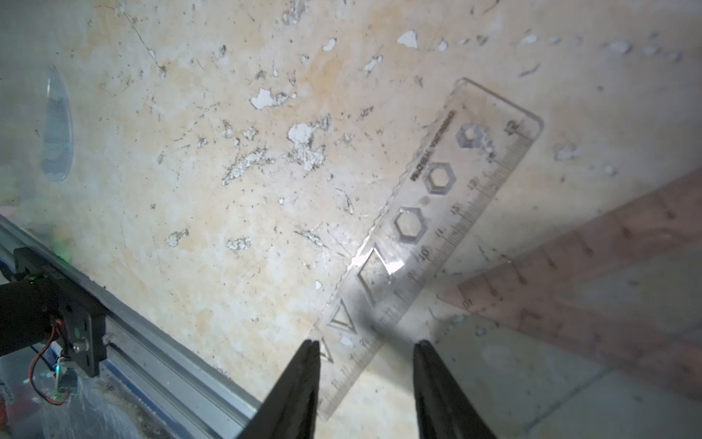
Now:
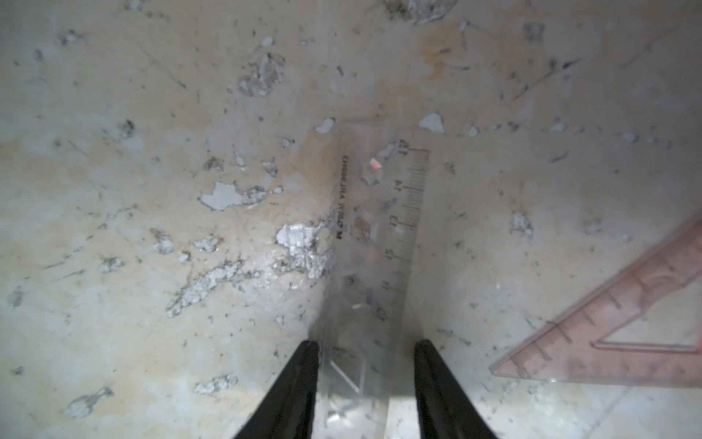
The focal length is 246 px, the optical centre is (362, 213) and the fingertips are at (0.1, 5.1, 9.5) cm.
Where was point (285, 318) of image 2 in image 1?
[285, 200]
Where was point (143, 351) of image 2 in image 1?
[206, 207]
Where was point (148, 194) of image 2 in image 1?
[226, 96]
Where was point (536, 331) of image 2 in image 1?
[488, 262]
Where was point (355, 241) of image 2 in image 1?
[339, 142]
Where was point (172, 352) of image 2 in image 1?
[220, 212]
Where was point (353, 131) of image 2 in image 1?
[348, 49]
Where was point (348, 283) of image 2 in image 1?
[329, 178]
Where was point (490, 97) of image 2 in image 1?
[460, 12]
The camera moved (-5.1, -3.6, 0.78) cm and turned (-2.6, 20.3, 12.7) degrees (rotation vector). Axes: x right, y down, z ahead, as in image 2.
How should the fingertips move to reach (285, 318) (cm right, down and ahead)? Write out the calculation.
In image 1: (285, 200)
Lens distortion: small
Corrected for the turn = (285, 200) rotated by (2.6, -20.3, -12.7) degrees = (170, 217)
Parallax in x = 170 - 285 = -115 px
Pixels from centre = 170 - 362 = -192 px
Depth = (focal length * move right - pixels from centre * move ahead) / parallax = (246 * (-5.1) - (-192) * 0.78) / (-115) = (-1254.6 - (-149.76)) / (-115) = -1104.84 / (-115) = 9.6 cm
Right of the camera: about -3.0 cm
Down from the camera: about 3.8 cm
From the fingertips = (right, down, depth) - fingertips = (-3.0, 3.8, 9.6) - (0.1, 5.1, 9.5) = (-3.1, -1.3, 0.1) cm
Between the fingers? maybe
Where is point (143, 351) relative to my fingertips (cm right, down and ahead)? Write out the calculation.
In image 1: (206, 207)
Lens distortion: small, but non-square pixels can throw off triangulation
Depth: about 10.1 cm
Right of the camera: about -9.1 cm
Down from the camera: about 5.3 cm
From the fingertips = (right, down, depth) - fingertips = (-9.1, 5.3, 10.1) - (0.1, 5.1, 9.5) = (-9.2, 0.2, 0.6) cm
Between the fingers? no
